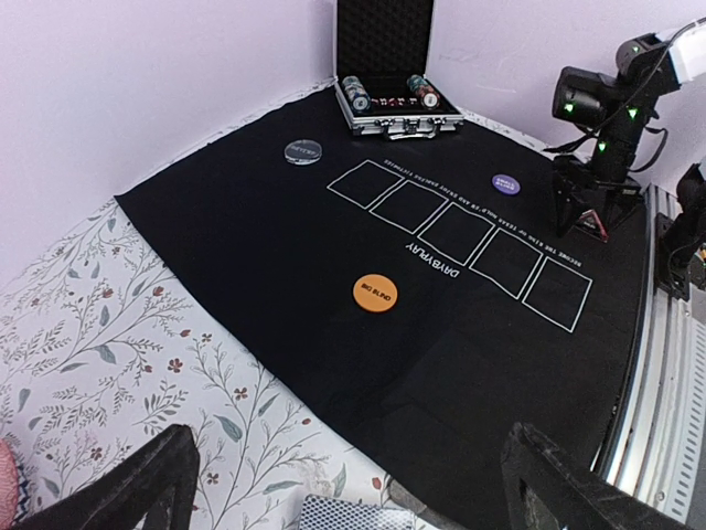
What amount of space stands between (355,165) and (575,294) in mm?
367

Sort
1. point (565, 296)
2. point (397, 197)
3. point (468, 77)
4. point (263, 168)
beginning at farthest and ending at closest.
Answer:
point (468, 77), point (263, 168), point (397, 197), point (565, 296)

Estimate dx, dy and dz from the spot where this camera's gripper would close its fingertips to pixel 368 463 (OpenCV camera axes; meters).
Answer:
(0.017, 0.124, 0.200)

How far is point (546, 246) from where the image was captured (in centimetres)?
46.3

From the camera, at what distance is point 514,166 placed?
0.586 m

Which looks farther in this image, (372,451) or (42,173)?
(42,173)

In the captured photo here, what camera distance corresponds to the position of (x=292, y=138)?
619mm

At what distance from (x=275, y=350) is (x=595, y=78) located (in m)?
0.482

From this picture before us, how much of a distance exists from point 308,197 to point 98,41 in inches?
15.01

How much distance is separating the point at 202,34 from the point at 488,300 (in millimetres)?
579

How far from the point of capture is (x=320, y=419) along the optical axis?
0.317m

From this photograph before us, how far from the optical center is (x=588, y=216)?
50.4 cm

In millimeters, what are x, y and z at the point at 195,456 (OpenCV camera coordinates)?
(-45, 58, 95)

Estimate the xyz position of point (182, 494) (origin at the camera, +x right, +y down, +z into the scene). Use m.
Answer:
(-0.045, 0.063, 0.081)

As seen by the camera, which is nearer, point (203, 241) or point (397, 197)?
point (203, 241)

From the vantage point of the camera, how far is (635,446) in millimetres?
282

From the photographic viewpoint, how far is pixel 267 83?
67.6 centimetres

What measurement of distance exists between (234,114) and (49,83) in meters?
0.357

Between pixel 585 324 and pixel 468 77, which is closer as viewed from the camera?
pixel 585 324

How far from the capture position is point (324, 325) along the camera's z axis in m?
0.384

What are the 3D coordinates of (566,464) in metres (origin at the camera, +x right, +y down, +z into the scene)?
(0.049, 0.046, 0.066)

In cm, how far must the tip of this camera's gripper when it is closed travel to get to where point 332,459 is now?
23.6

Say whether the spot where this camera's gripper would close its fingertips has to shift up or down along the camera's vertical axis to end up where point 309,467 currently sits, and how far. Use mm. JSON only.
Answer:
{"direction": "down", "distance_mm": 127}

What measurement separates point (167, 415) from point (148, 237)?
9.91 inches

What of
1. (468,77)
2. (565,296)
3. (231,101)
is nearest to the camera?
(565,296)

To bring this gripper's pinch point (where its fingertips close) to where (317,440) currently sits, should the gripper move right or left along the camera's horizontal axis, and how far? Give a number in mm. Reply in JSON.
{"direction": "left", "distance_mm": 29}

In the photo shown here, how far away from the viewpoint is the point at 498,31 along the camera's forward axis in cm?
62.0
